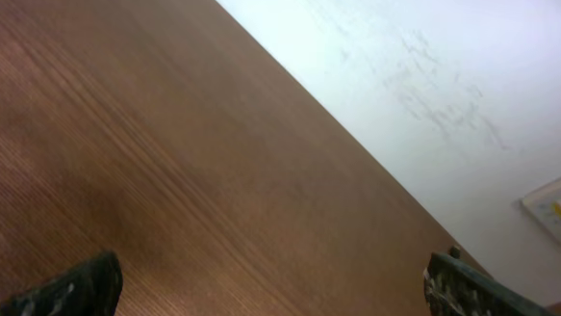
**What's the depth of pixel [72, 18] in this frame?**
Roughly 0.329 m

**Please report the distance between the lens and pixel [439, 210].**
Roughly 0.645 m

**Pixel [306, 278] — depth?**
Roughly 0.317 m

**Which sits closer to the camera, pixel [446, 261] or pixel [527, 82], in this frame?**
Pixel [446, 261]

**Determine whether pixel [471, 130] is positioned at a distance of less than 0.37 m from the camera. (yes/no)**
No

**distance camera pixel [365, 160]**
Roughly 0.601 m

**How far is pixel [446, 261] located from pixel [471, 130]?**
Roughly 0.562 m

